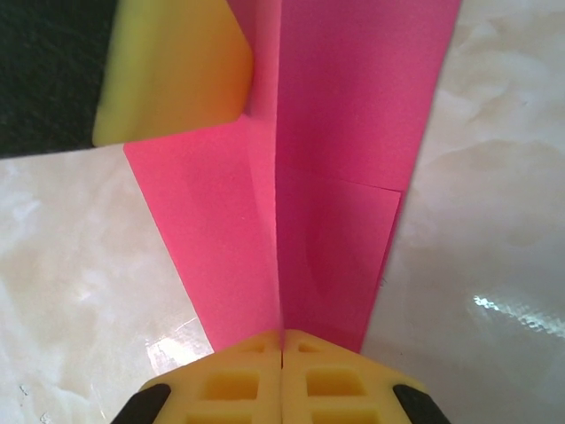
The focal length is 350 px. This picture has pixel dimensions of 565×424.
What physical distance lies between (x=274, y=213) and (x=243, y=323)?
35 millimetres

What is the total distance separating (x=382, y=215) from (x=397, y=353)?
0.122 feet

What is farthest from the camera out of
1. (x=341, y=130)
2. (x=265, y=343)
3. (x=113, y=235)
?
(x=113, y=235)

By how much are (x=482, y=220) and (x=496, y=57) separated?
4.5 centimetres

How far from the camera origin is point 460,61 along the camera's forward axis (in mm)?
96

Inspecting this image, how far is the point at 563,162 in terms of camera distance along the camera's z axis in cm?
8.6

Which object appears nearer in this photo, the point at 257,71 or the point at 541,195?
the point at 541,195

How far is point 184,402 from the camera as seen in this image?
58mm

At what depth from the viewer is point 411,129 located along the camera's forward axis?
9.7 cm

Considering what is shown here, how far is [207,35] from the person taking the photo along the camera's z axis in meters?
0.059

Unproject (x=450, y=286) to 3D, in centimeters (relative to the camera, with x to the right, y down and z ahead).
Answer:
(4.4, 2.0, 9.0)

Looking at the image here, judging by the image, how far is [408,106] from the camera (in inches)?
3.84

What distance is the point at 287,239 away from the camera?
10.4 cm

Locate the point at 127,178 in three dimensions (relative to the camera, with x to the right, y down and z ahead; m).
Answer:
(-0.057, -0.012, 0.127)

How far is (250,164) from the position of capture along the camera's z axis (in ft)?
0.367

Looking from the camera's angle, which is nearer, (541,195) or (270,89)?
(541,195)

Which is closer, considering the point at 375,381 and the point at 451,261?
the point at 375,381

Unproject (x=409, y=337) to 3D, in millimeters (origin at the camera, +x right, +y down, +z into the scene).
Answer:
(34, 33, 92)

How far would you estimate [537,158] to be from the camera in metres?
0.088

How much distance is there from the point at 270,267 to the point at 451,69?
0.077 metres

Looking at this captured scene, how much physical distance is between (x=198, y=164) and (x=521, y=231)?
0.315 feet

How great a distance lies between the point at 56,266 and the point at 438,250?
5.30 inches

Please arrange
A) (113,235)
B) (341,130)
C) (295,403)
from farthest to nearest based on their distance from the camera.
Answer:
(113,235), (341,130), (295,403)
